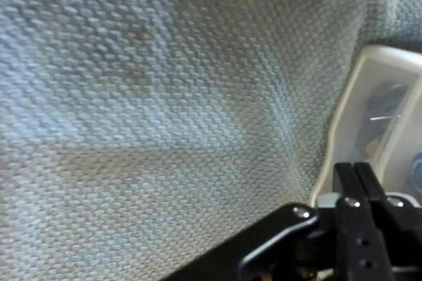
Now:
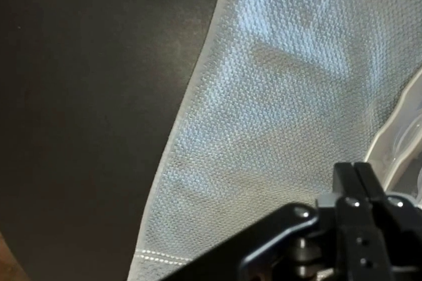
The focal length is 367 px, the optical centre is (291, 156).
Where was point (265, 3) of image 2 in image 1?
[46, 84]
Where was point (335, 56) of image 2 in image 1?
[213, 122]
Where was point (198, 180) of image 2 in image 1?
out of view
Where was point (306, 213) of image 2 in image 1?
on the gripper
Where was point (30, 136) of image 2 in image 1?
out of view
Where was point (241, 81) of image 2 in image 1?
[66, 214]
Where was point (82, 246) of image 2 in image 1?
out of view
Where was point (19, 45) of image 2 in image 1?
out of view
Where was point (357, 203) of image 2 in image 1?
on the gripper
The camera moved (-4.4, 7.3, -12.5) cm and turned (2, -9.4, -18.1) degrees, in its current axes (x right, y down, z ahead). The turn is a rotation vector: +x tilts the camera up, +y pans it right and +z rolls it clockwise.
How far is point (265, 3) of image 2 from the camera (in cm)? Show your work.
In image 1: (46, 84)
Lens distortion: small
Without the rotation = (46, 84) rotated by (-2, 9.4, 18.1) degrees = (154, 45)
Parallax in x = 154 - 265 = -111 px
Pixels from centre = 154 - 291 = -137 px
Depth = (focal length * move right - pixels from centre * move ahead) / parallax = (367 * (-4.4) - (-137) * (-12.5)) / (-111) = (-1614.8 - 1712.5) / (-111) = -3327.3 / (-111) = 30.0 cm
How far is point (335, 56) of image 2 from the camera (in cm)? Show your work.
In image 1: (213, 122)
Lens distortion: small
Without the rotation = (213, 122) rotated by (-2, 9.4, 18.1) degrees = (286, 122)
Parallax in y = 122 - 56 = 66 px
Pixels from centre = 122 - 156 = -34 px
Depth = (focal length * move down - pixels from centre * move ahead) / parallax = (367 * 7.3 - (-34) * (-12.5)) / 66 = (2679.1 - 425) / 66 = 2254.1 / 66 = 34.2 cm
